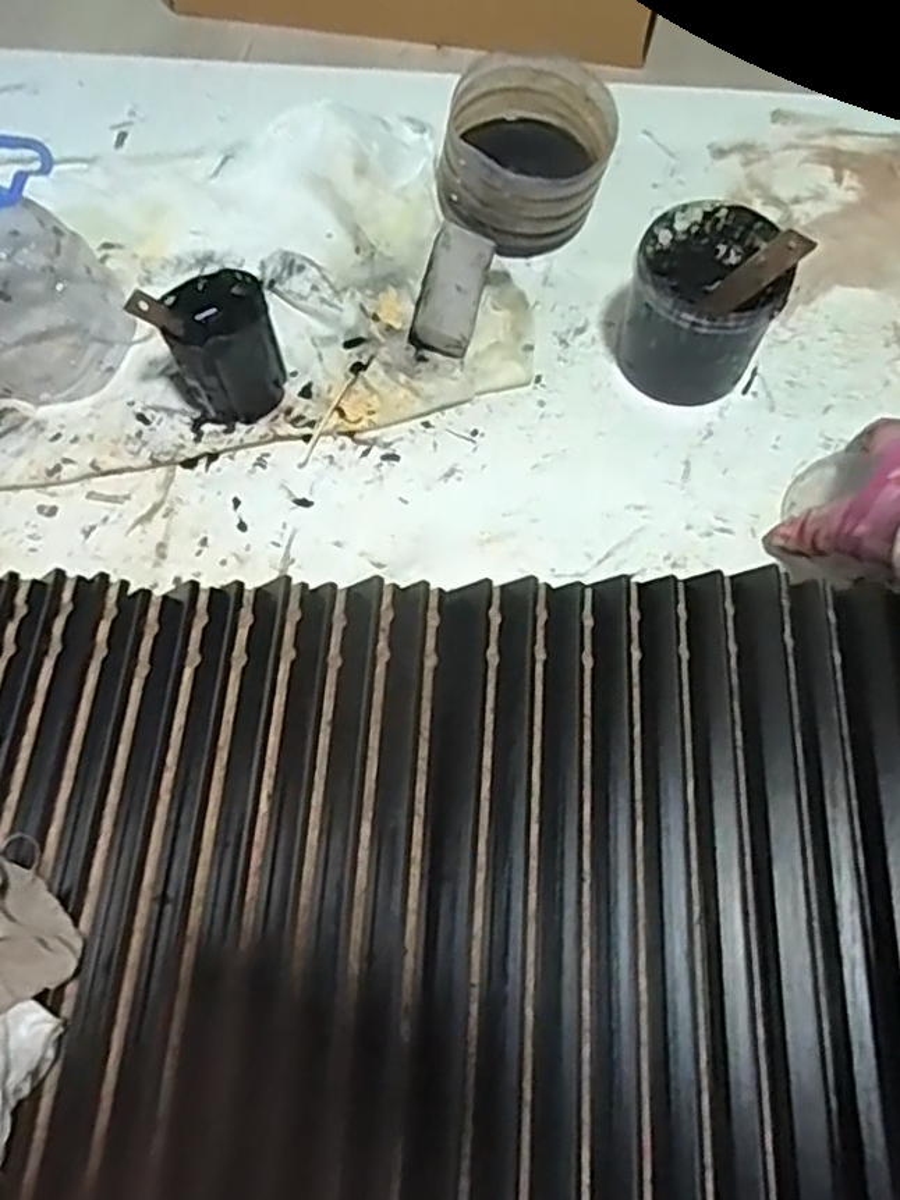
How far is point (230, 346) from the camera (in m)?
0.42
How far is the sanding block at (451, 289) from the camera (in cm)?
47.1
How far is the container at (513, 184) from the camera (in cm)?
51.0
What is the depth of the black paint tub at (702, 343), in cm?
46.0
